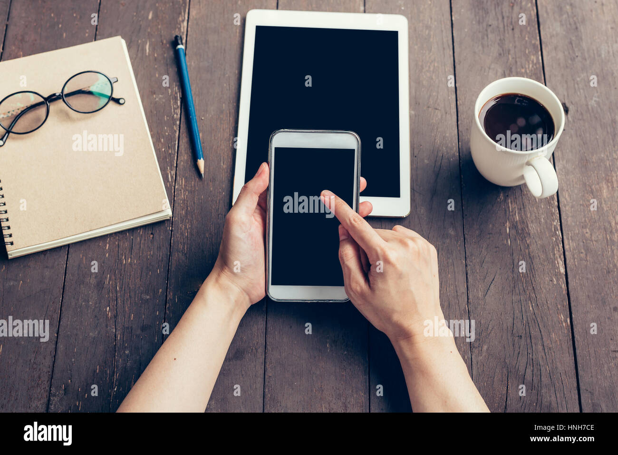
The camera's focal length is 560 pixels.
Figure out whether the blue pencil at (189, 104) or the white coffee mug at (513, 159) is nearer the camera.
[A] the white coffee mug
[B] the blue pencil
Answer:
A
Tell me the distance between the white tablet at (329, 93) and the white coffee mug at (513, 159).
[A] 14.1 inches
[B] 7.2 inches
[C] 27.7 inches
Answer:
B
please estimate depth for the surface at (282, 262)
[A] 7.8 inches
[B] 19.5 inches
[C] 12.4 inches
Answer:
B
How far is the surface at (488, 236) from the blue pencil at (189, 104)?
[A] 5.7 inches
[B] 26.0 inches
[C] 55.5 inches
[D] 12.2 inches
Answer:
D
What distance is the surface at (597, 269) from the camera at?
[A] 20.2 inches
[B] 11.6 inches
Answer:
A
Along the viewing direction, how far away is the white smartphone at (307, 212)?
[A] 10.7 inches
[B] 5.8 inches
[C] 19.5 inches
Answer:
C
